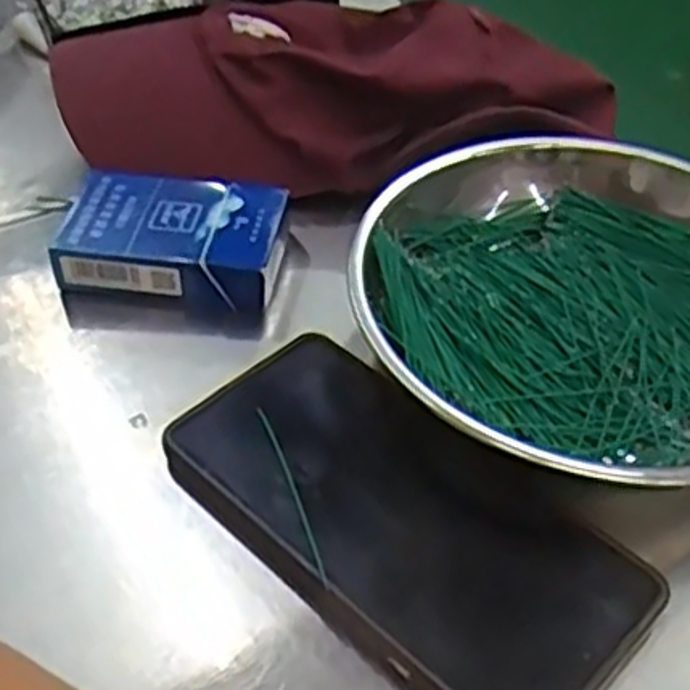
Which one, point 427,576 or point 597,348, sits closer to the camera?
point 427,576

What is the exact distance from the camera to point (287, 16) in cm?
50.9

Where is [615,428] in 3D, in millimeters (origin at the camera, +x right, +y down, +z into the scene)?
(98, 30, 349)

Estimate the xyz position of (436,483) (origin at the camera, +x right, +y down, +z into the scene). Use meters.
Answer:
(0.032, 0.048, 0.337)

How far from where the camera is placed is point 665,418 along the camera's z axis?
14.14 inches

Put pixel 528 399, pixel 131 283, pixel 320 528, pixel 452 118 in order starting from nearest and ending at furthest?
pixel 320 528 → pixel 528 399 → pixel 131 283 → pixel 452 118

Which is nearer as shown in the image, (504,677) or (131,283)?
(504,677)

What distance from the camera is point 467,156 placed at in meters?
0.43

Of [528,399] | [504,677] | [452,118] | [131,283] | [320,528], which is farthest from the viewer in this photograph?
[452,118]

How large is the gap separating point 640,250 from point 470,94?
0.11 m

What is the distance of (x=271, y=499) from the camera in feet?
1.07

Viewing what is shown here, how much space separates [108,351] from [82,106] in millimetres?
141

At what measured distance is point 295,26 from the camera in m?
0.51

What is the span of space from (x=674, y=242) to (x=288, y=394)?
7.45 inches

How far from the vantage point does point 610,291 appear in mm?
403

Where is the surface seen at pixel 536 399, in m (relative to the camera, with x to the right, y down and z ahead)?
(0.070, 0.020, 0.354)

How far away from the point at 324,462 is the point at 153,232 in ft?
0.43

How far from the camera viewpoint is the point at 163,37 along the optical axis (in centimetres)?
47.7

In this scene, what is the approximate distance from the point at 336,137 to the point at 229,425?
168 millimetres

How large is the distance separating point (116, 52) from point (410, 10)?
0.15 metres

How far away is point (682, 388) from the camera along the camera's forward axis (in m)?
0.37

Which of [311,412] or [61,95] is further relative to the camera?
[61,95]

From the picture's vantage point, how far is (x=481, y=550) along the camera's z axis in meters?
0.32
